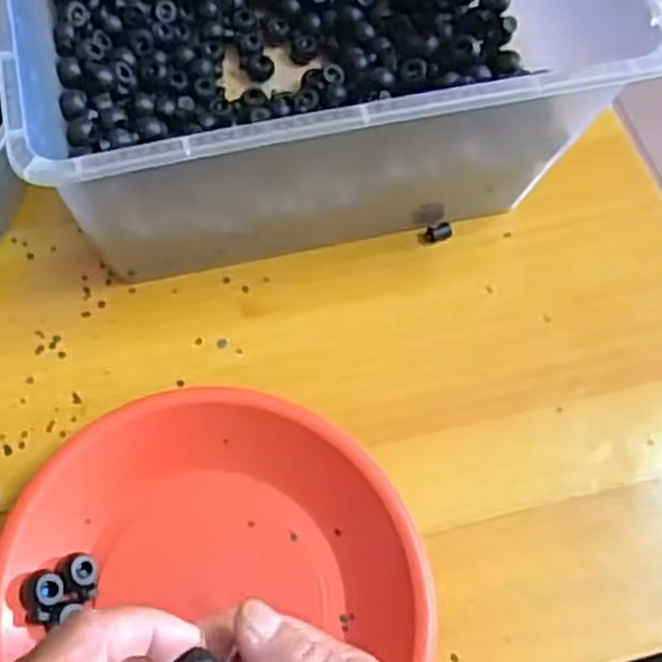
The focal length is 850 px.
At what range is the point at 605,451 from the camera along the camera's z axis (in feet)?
1.501

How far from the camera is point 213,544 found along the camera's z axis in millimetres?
418

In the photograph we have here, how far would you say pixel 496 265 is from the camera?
19.53 inches

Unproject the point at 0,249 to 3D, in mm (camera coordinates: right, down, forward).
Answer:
(-192, -47, 471)

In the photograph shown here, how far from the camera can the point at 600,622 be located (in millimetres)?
423

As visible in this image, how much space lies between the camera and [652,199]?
52.0 centimetres

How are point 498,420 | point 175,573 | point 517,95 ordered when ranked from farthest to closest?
point 498,420, point 175,573, point 517,95

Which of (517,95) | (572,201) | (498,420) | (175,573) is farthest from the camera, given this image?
(572,201)

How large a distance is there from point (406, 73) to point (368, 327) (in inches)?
5.87

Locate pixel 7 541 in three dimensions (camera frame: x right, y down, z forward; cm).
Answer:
(-15.1, 9.8, 38.4)

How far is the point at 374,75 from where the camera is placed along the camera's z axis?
0.497 meters

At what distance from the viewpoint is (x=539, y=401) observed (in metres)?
0.468

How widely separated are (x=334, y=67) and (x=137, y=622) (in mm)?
360

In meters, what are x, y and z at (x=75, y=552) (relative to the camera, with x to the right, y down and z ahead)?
(-0.122, 0.106, 0.397)

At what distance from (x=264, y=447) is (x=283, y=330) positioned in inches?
2.91

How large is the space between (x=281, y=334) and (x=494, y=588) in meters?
0.165

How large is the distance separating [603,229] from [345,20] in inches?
8.01

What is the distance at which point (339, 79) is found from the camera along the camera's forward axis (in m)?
0.508

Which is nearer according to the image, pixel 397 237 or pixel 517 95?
pixel 517 95

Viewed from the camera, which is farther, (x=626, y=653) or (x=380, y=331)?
(x=380, y=331)

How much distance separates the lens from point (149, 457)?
0.415 m

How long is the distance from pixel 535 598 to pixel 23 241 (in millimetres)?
332
